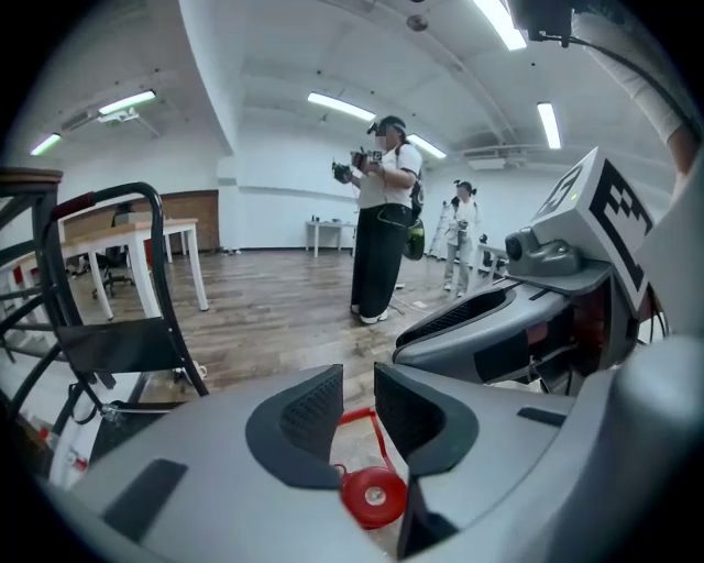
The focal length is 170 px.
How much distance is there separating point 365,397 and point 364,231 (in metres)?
1.036

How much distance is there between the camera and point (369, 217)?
1094 millimetres

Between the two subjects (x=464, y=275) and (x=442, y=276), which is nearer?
(x=464, y=275)

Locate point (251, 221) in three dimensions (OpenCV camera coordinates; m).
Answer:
(-2.422, -1.349, 3.294)

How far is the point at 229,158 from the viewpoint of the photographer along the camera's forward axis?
244.9cm

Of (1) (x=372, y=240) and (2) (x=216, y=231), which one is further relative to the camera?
(2) (x=216, y=231)

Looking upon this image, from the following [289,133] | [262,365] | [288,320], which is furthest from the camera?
[289,133]

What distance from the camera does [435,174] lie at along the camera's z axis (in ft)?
15.104

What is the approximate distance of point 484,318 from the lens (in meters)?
0.088

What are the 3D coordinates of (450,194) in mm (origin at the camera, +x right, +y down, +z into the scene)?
(2785, -2630, 4340)

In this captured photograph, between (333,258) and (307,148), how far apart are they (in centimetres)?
271.0

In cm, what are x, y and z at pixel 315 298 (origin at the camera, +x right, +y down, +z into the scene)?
(-42.7, 17.6, 162.0)

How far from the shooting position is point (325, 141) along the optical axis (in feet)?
10.773

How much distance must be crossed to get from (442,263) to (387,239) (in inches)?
158.55

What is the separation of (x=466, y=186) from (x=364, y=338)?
2290mm

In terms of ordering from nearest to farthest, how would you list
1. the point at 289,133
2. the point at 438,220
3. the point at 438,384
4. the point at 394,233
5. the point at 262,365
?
1. the point at 438,384
2. the point at 262,365
3. the point at 394,233
4. the point at 289,133
5. the point at 438,220

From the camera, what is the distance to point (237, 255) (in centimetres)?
303.6

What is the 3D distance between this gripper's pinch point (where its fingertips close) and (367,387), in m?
0.790

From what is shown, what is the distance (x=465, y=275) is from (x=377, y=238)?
1739 millimetres

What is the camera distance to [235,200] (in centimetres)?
290.8

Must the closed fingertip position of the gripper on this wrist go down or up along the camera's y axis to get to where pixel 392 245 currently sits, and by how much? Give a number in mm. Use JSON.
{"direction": "up", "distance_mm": 282}

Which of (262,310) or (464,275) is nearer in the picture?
(262,310)

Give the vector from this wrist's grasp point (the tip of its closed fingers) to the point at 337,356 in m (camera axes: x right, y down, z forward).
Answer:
(-0.131, 0.393, 0.813)

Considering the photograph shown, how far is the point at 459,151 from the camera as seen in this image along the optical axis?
3.139m

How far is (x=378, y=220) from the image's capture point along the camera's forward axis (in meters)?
1.035

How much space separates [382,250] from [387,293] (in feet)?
1.059

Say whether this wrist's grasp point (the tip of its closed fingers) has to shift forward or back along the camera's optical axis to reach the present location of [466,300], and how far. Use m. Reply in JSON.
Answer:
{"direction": "forward", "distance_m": 0.020}
